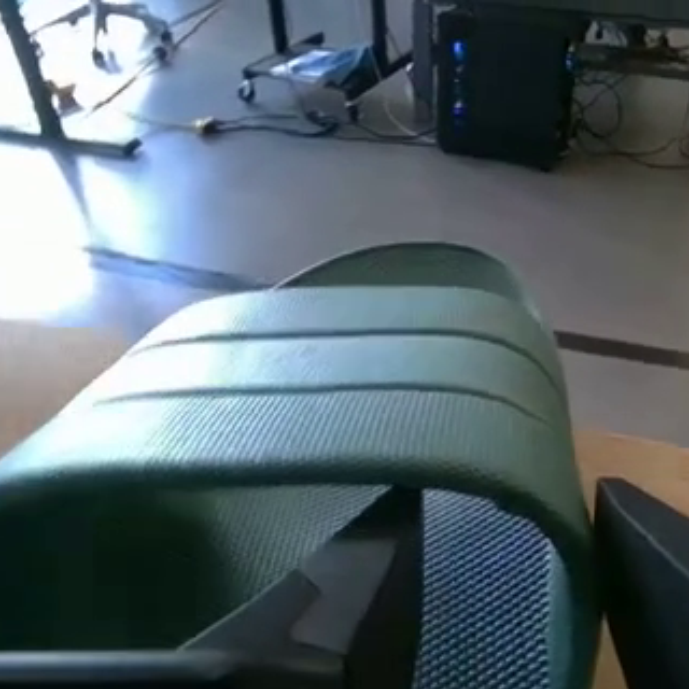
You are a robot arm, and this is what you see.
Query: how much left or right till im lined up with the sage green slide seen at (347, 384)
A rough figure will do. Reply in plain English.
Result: The lateral shift required before the jaws line up with the sage green slide seen at (347, 384) is 1 in to the left.
